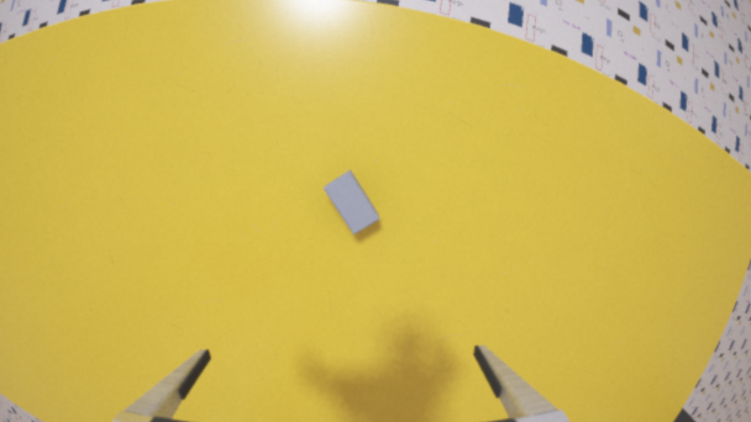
left/right shift for the block at 352,201 (centimetres): 0.4 right
fingertip plane to the block at 352,201 (centimetres): 11.8
distance from fingertips to pixel 180,30 (centimetres): 26.4
